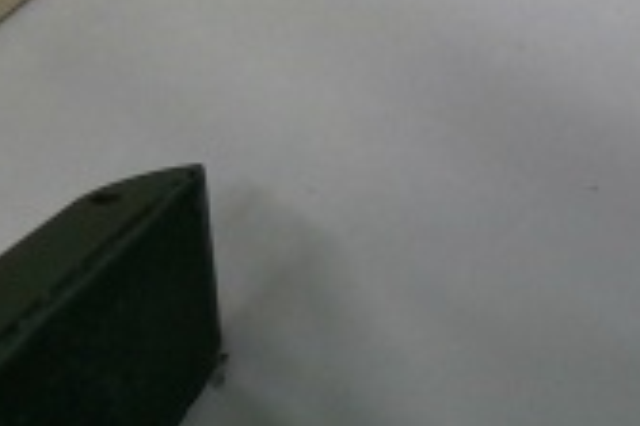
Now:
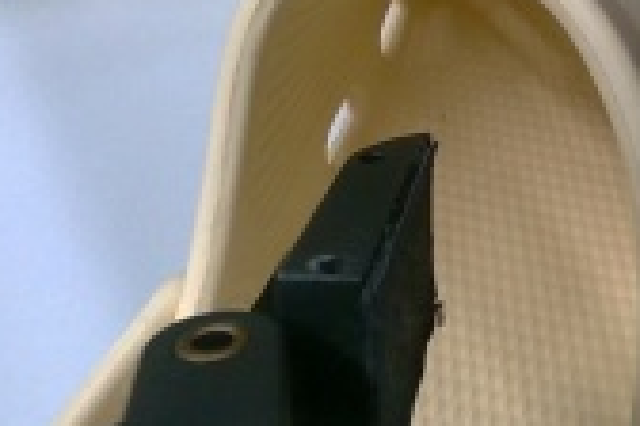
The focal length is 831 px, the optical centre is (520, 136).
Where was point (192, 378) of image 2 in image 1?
on the gripper
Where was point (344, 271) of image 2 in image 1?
on the gripper
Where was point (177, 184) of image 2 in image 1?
out of view
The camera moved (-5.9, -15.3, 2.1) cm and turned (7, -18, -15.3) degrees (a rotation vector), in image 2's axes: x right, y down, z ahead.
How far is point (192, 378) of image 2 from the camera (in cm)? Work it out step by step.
Same point in image 1: it moves with the camera, so can't triangulate
Depth ≈ 6.4 cm
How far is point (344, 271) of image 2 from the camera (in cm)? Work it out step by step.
Same point in image 1: it moves with the camera, so can't triangulate
Depth ≈ 7.3 cm
